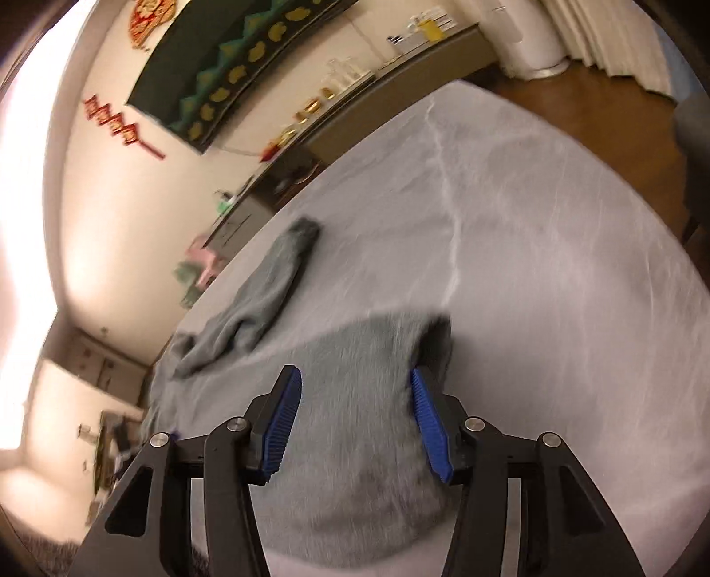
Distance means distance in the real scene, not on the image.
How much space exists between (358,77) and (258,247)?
1.354m

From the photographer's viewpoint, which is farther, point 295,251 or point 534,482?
point 295,251

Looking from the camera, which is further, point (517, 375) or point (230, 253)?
point (230, 253)

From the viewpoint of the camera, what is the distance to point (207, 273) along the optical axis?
2.071 metres

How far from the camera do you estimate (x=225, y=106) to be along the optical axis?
127.3 centimetres

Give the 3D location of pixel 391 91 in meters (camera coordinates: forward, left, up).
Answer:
(1.070, -0.201, 1.037)

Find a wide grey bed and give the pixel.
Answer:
(555, 231)

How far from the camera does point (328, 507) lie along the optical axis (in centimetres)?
12.4

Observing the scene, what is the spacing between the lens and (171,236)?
2.116 m

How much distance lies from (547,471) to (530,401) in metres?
0.055

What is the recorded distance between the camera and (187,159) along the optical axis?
5.207ft

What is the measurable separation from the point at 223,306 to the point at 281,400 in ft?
1.427

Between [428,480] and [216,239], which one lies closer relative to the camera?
[428,480]

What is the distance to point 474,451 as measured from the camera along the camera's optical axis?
6.2 centimetres

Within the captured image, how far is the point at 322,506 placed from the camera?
0.418 feet

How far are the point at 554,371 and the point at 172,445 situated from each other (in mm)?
148

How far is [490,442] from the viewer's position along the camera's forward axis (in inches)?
2.45

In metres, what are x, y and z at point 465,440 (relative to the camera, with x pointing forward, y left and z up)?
(0.068, -0.034, -0.042)
